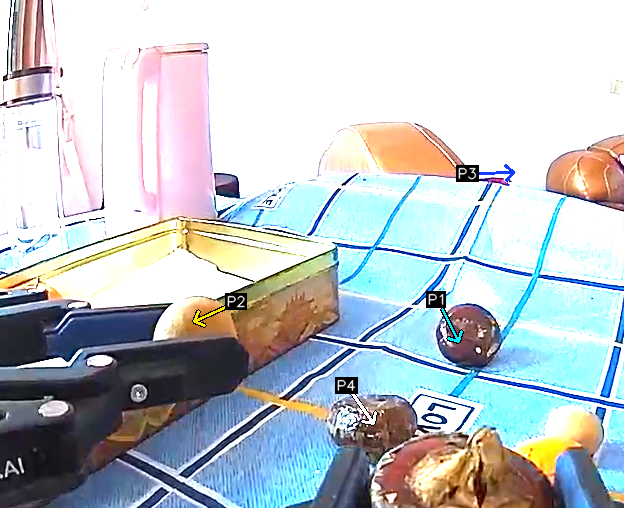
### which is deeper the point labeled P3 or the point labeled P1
Farther: the point labeled P3

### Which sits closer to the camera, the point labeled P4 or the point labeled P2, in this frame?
The point labeled P2 is in front.

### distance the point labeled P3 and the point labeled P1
That's roughly 9ft.

